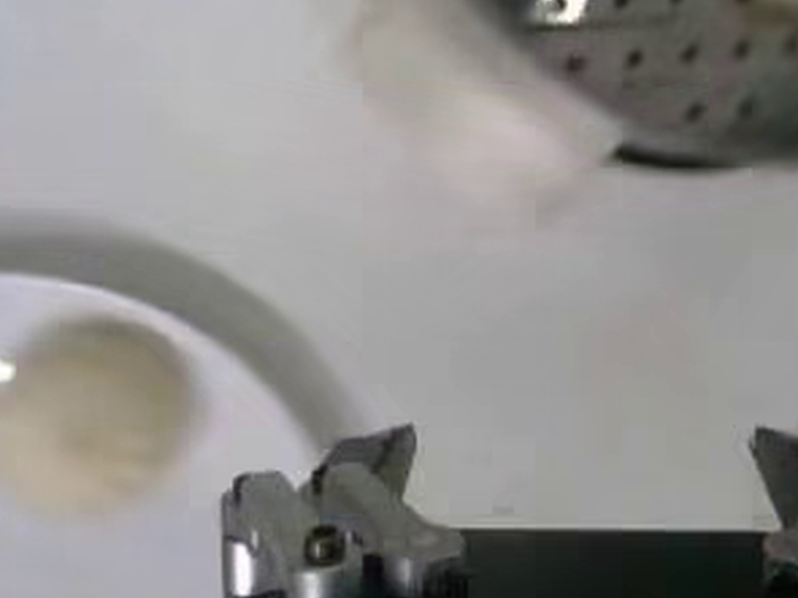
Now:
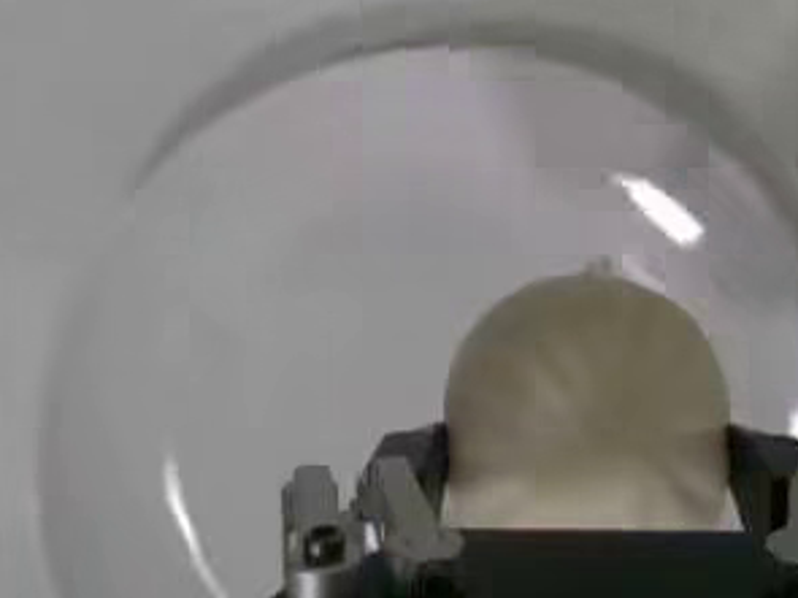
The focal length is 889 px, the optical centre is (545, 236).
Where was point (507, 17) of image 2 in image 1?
[105, 253]
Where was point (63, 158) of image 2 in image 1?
out of view
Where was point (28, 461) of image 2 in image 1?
out of view
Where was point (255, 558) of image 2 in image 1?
out of view
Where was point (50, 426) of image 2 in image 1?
out of view
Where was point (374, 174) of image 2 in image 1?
out of view
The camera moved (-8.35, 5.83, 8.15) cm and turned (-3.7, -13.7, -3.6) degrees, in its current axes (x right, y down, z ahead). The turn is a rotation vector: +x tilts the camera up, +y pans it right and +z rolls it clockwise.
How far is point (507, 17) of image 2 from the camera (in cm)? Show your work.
In image 1: (105, 253)
Lens distortion: small
Corrected for the turn = (105, 253) rotated by (3.7, 13.7, 3.6) degrees = (347, 177)
Parallax in x = 347 - 507 = -160 px
Pixels from centre = 347 - 545 = -198 px
Depth = (focal length * move right - pixels from centre * move ahead) / parallax = (889 * (-8.35) - (-198) * 8.15) / (-160) = (-7423.15 - (-1613.7)) / (-160) = -5809.45 / (-160) = 36.3 cm
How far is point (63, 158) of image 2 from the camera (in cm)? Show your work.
In image 1: out of view, so can't triangulate
Depth by eye ≈ 34.5 cm
